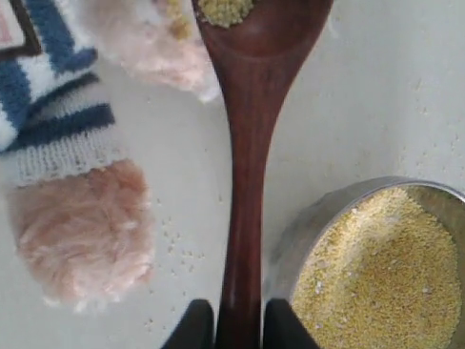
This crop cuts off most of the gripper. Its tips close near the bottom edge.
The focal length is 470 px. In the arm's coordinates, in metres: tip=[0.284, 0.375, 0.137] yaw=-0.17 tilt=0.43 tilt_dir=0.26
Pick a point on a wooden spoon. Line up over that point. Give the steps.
Wooden spoon: at (258, 54)
Going straight down, the gripper lands at: (238, 333)
Offset right in the image ≈ 0.007 m
Offset up in the image ≈ 0.069 m
Image right, in the arm's axes = (cos(yaw), sin(yaw)) = (cos(-0.17), sin(-0.17)) = (0.986, -0.169)
Image up, in the arm's axes = (-sin(yaw), cos(yaw)) = (0.169, 0.986)
Move = offset right × image right + offset up × image up = 0.007 × (0.986, -0.169) + 0.069 × (0.169, 0.986) = (0.019, 0.067) m
New position = tip + move = (0.284, 0.375) + (0.019, 0.067) = (0.303, 0.442) m
Distance to move = √(0.019² + 0.067²) = 0.070 m
Lined up before moving (within 0.02 m)? 0.070 ≥ 0.02, so no
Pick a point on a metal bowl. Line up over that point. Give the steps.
Metal bowl: at (462, 218)
Going straight down, the gripper lands at: (238, 333)
Offset right in the image ≈ 0.168 m
Offset up in the image ≈ 0.003 m
Image right, in the arm's axes = (cos(yaw), sin(yaw)) = (cos(-0.17), sin(-0.17)) = (0.986, -0.169)
Image up, in the arm's axes = (-sin(yaw), cos(yaw)) = (0.169, 0.986)
Move = offset right × image right + offset up × image up = 0.168 × (0.986, -0.169) + 0.003 × (0.169, 0.986) = (0.166, -0.025) m
New position = tip + move = (0.284, 0.375) + (0.166, -0.025) = (0.450, 0.350) m
Distance to move = √(0.166² + (-0.025)²) = 0.168 m
Lined up before moving (within 0.02 m)? 0.168 ≥ 0.02, so no
